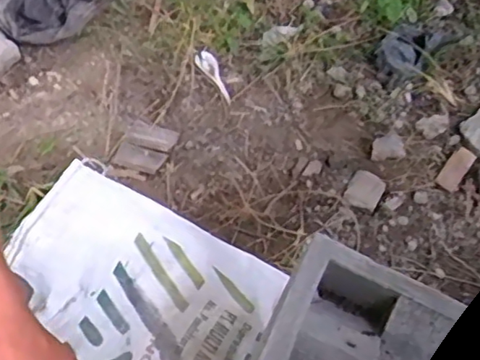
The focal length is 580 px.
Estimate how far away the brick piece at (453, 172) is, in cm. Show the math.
Edge pixels: (468, 149), (443, 189)
Real size ≈ 7.4 cm
Apparent size = sqrt((468 - 443)^2 + (189 - 149)^2) = 47 px
Depth = focal length * real size / apparent size = 580 * 7.4 / 47 = 91.3 cm
